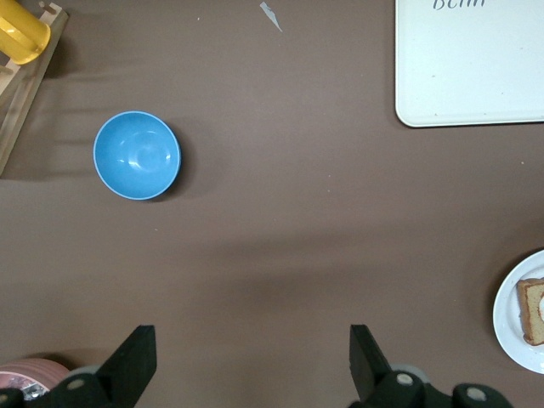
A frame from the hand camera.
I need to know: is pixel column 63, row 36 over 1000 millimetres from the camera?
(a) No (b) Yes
(a)
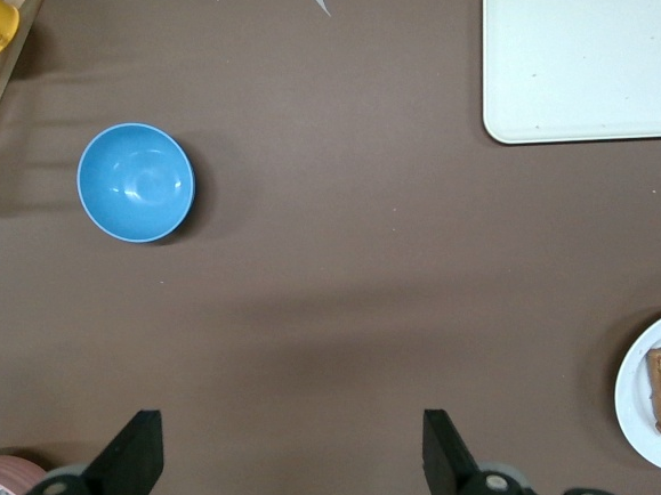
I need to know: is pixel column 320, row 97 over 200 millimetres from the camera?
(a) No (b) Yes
(b)
